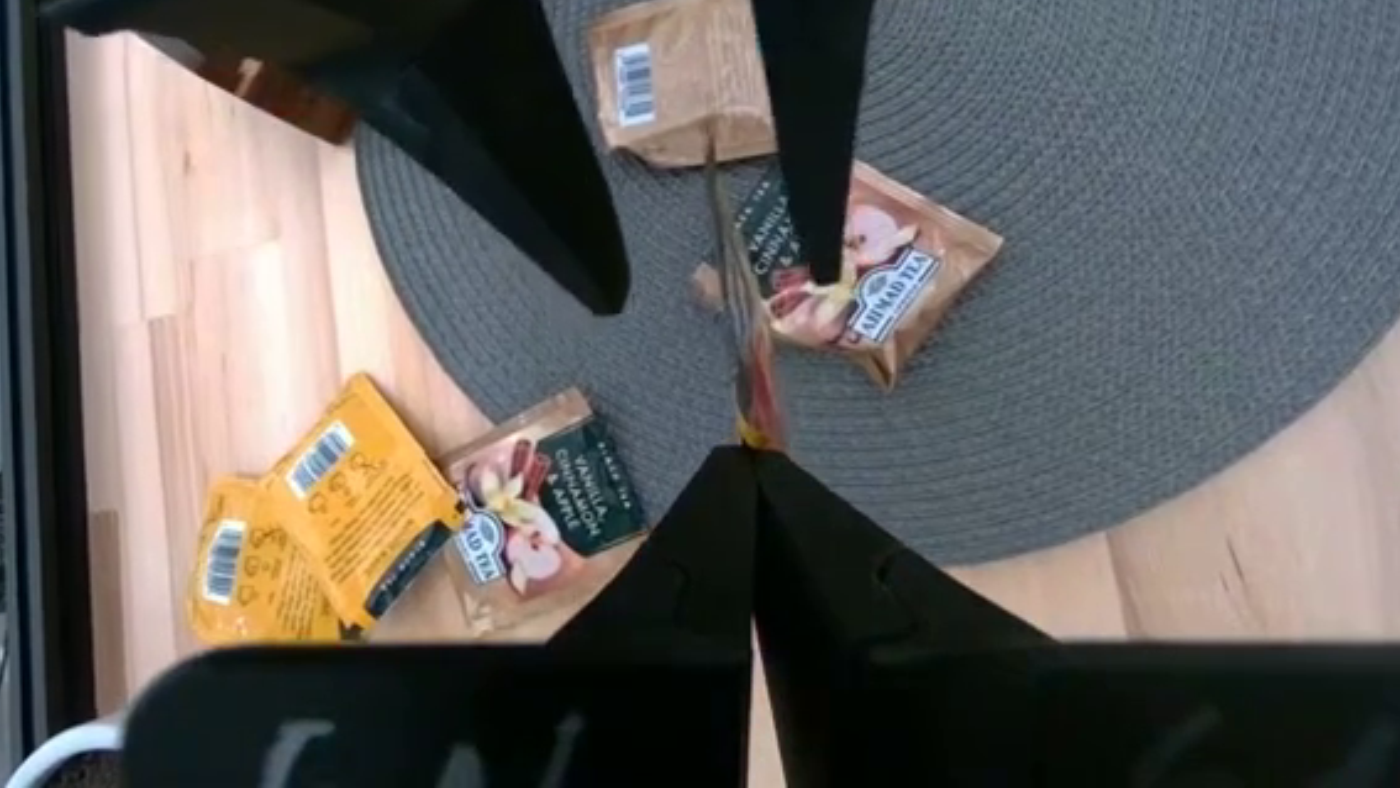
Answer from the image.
[request] How far into the scene is the yellow tea packet at pixel column 361, row 492, counting from the camera in meters? Roughly is fine.
[reply] approx. 0.29 m
[request] Planning a pinch grasp on the yellow tea packet at pixel column 361, row 492: how wide is it in meters? Roughly is fine.
[reply] approx. 0.06 m
